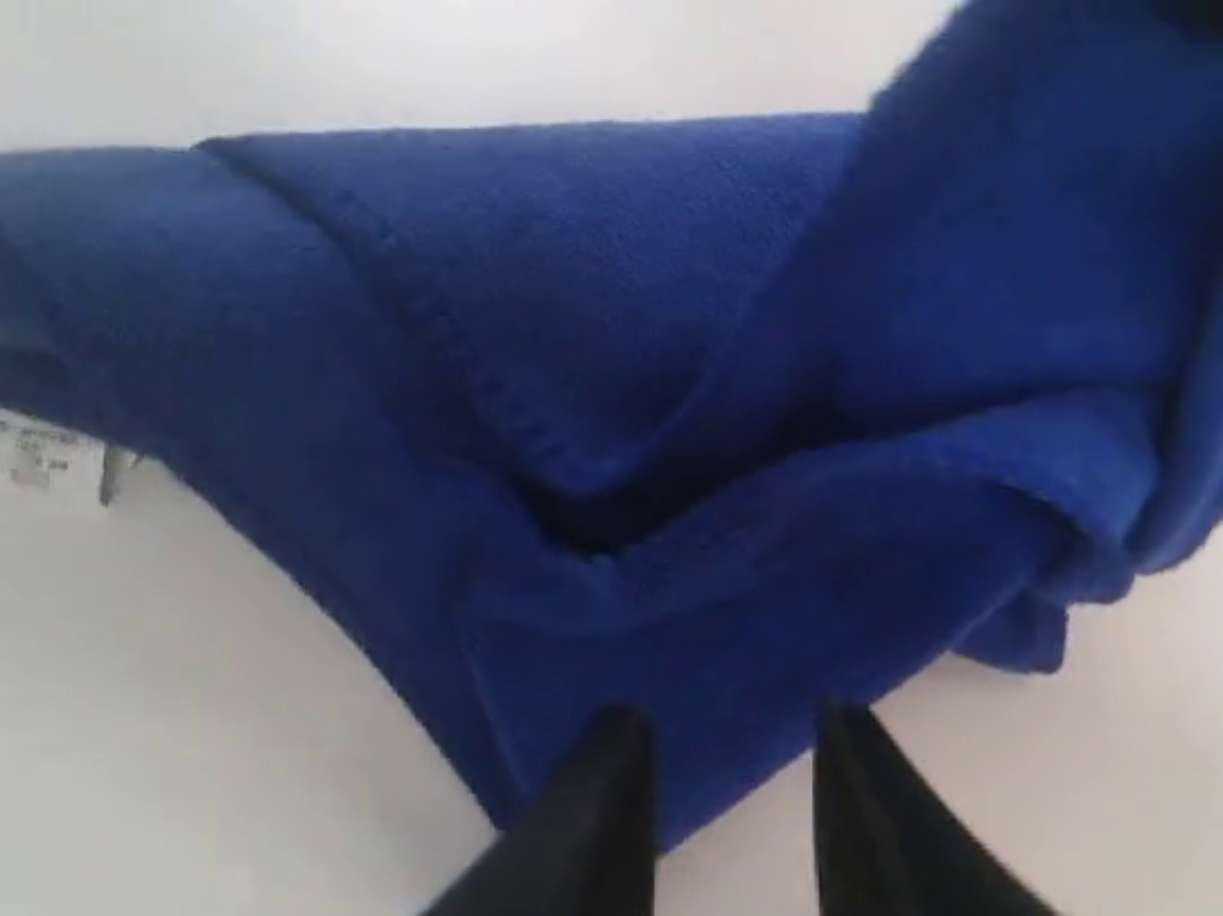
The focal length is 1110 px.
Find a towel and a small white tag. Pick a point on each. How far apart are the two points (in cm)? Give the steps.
Towel: at (680, 407), depth ≈ 18.1 cm
Small white tag: at (57, 463), depth ≈ 19.8 cm
Offset across the image ≈ 11.1 cm
Depth offset = 19.8 - 18.1 = 1.7 cm
Distance = sqrt(offset across the image^2 + depth offset^2) = sqrt(11.1^2 + 1.7^2) = 11.2 cm
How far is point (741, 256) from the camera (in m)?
0.186
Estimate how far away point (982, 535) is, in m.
0.181
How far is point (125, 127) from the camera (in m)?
0.226
